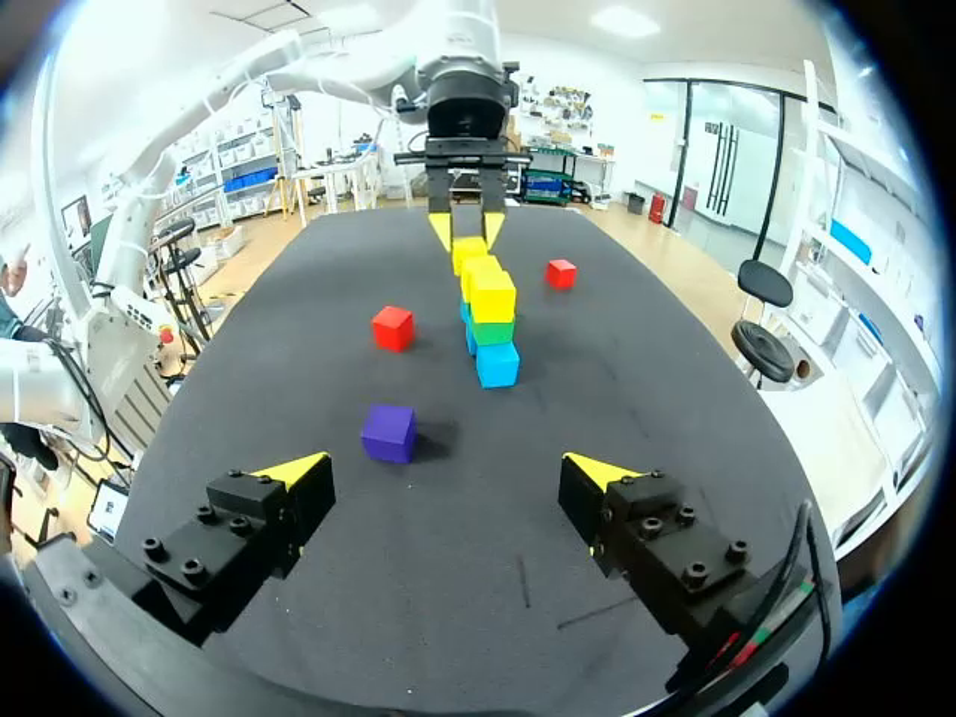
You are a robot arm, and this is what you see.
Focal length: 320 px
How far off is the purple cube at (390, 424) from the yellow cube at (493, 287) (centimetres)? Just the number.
12.1

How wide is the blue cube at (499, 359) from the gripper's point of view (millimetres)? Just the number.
35

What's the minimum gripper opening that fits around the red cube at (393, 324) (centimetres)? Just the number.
3.9

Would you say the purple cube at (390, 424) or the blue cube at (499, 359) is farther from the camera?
blue cube

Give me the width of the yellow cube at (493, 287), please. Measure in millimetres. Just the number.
33

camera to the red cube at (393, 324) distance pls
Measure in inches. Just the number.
11.4

